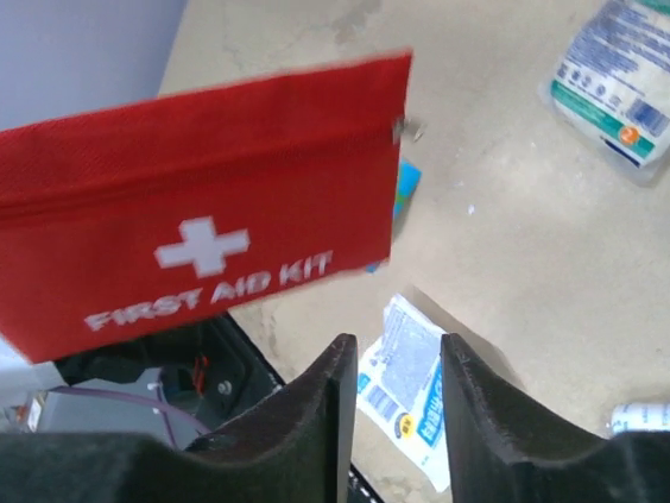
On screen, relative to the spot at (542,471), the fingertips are higher.
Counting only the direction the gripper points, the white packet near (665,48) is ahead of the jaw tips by 19.7 cm.
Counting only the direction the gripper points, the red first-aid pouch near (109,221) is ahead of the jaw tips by 4.6 cm.
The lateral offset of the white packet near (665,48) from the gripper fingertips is 14.6 cm right.
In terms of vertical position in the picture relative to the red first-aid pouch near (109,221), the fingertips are further down.
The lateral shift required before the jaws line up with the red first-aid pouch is 9.9 cm left.
